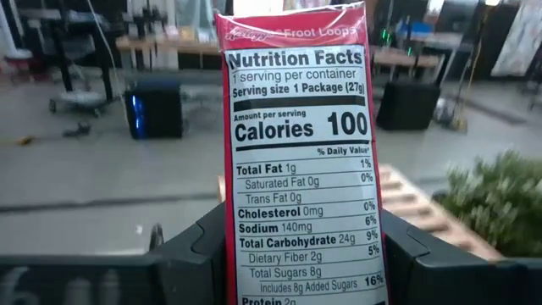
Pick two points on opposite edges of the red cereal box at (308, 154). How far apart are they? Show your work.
Real size: about 3.8 cm
Endpoints: (225, 158), (375, 152)
Size in the image = sqrt((375 - 225)^2 + (158 - 152)^2) = 150 px
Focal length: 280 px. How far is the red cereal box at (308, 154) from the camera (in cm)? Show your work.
Distance from the camera = focal length * real size / size in the image = 280 * 3.8 / 150 = 7.1 cm
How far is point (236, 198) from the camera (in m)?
0.068
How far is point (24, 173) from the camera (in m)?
2.018
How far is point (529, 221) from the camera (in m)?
0.312
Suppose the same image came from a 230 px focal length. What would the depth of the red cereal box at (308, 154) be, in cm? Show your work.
Distance from the camera = focal length * real size / size in the image = 230 * 3.8 / 150 = 5.8 cm
